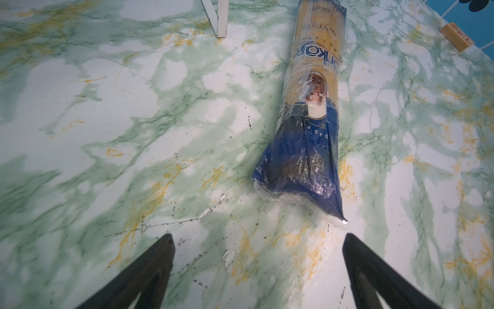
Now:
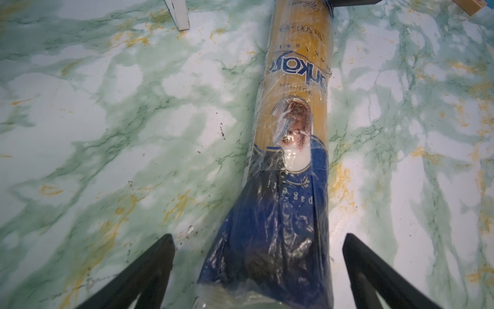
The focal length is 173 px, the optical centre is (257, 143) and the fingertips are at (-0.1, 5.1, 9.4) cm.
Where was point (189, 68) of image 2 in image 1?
[224, 69]
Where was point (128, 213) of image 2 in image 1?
[173, 178]
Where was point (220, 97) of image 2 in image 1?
[249, 95]
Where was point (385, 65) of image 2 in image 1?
[385, 84]
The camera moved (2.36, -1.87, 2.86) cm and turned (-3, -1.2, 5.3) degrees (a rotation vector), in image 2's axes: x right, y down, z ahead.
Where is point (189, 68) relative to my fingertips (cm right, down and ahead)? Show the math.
Same point in image 1: (224, 69)
Lens distortion: small
Corrected for the turn = (224, 69) rotated by (3, 1.2, -5.3) degrees = (220, 62)
Parallax in x = 220 - 189 = 31 px
Pixels from centre = 220 - 257 = -37 px
Depth = (focal length * move right - pixels from centre * move ahead) / parallax = (173 * 2.36 - (-37) * 2.86) / 31 = (408.28 - (-105.82)) / 31 = 514.1 / 31 = 16.6 cm
Right of the camera ≈ -6.6 cm
Down from the camera ≈ -6.8 cm
Offset = (right, down, depth) - fingertips = (-6.6, -6.8, 16.6) - (-0.1, 5.1, 9.4) = (-6.5, -11.9, 7.2) cm
Is that point where the fingertips would close? no
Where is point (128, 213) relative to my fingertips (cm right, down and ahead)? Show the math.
Same point in image 1: (173, 178)
Lens distortion: small
Corrected for the turn = (173, 178) rotated by (3, 1.2, -5.3) degrees = (181, 176)
Parallax in x = 181 - 128 = 53 px
Pixels from centre = 181 - 257 = -76 px
Depth = (focal length * move right - pixels from centre * move ahead) / parallax = (173 * 2.36 - (-76) * 2.86) / 53 = (408.28 - (-217.36)) / 53 = 625.64 / 53 = 11.8 cm
Right of the camera ≈ -8.9 cm
Down from the camera ≈ 4.5 cm
Offset = (right, down, depth) - fingertips = (-8.9, 4.5, 11.8) - (-0.1, 5.1, 9.4) = (-8.8, -0.6, 2.4) cm
Is that point where the fingertips would close? no
